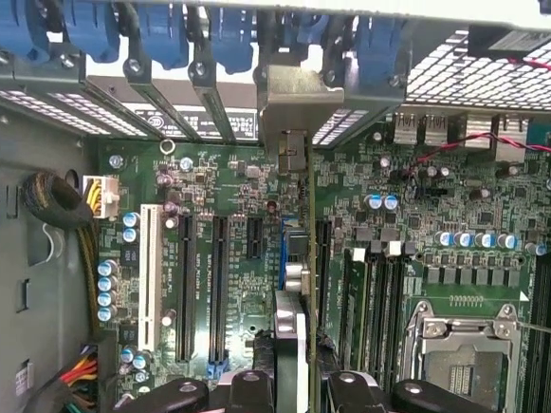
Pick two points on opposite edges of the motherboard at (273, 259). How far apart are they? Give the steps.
Physical size ≈ 27.7 cm
Opposite edges: (100, 248), (538, 276)
Size in the image = √((538 - 100)² + (276 - 248)²) = 439 px
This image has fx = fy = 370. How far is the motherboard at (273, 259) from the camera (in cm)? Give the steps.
Distance = focal length · physical size / size in the image = 370 · 27.7 / 439 = 23.3 cm
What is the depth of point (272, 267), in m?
0.231
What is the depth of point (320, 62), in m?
0.118
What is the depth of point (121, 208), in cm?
22.5
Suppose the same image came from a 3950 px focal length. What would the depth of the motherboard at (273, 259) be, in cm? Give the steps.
Distance = focal length · physical size / size in the image = 3950 · 27.7 / 439 = 249.2 cm
